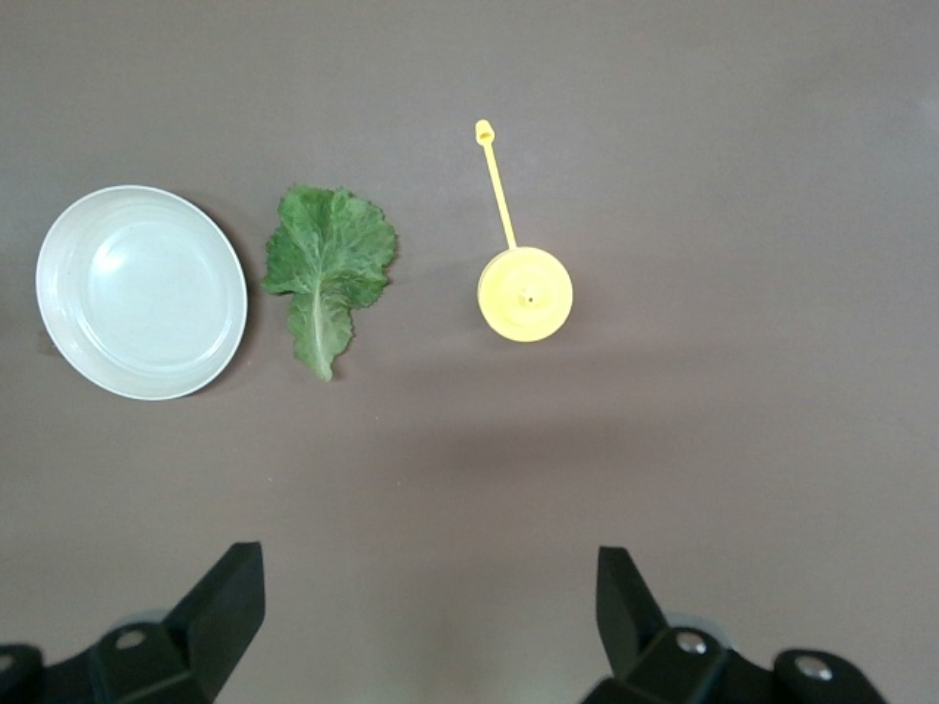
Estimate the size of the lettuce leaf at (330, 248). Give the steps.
Actual size ≈ 13.8 cm
Opposite edges: (289, 330), (356, 197)
Size in pixels = √((356 - 289)² + (330 - 197)²) = 149 px
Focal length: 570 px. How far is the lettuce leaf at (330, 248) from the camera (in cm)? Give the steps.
Depth = focal length · actual size / size in pixels = 570 · 13.8 / 149 = 52.8 cm
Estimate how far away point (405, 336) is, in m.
0.546
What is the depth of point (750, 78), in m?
0.495
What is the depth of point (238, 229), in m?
0.534
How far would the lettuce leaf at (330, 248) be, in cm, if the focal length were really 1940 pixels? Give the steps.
Depth = focal length · actual size / size in pixels = 1940 · 13.8 / 149 = 179.7 cm
